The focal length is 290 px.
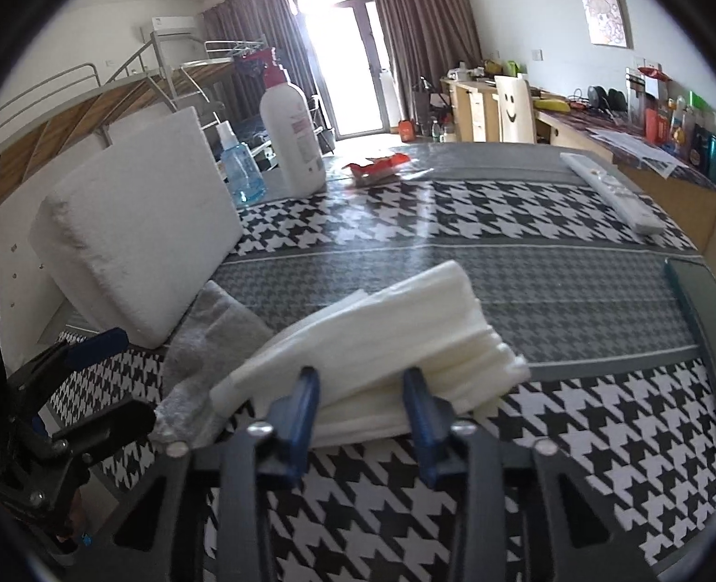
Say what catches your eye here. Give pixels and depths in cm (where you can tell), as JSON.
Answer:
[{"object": "white pump bottle", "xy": [293, 134], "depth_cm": 28.5}, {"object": "large white foam block", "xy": [137, 246], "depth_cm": 17.0}, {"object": "white remote", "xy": [611, 197]}, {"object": "houndstooth tablecloth", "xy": [569, 432], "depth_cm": 9.4}, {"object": "blue spray bottle", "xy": [239, 169], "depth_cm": 35.5}, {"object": "red packet", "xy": [379, 164], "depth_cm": 30.6}]

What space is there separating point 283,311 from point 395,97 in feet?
12.575

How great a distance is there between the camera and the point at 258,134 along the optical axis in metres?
2.670

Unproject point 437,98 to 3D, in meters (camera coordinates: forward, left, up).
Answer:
(2.392, -0.821, 2.015)

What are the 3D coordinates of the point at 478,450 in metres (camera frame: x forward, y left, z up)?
(0.063, -0.032, -0.043)

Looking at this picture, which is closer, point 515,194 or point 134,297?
point 134,297

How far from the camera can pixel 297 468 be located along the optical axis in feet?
0.214

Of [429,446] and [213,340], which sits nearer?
[429,446]

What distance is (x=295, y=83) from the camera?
2.846m

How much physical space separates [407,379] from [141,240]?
8.44 inches

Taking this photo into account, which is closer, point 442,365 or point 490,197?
point 442,365

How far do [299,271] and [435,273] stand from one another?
13.0 centimetres

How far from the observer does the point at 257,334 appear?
0.547 feet

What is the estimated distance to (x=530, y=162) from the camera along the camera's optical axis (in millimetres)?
305

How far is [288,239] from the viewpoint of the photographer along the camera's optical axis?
27.0 centimetres

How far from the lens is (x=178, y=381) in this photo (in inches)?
6.01

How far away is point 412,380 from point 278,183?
395 millimetres

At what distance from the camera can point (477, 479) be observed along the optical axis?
5.3cm
